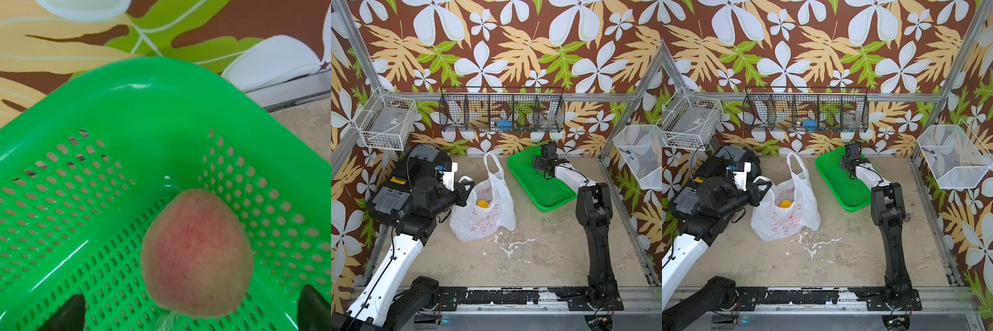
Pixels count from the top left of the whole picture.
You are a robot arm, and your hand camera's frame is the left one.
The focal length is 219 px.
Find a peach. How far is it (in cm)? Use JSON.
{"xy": [196, 257], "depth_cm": 10.8}
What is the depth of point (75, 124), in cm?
12.7
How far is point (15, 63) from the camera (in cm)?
16.5
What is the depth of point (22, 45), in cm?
15.5
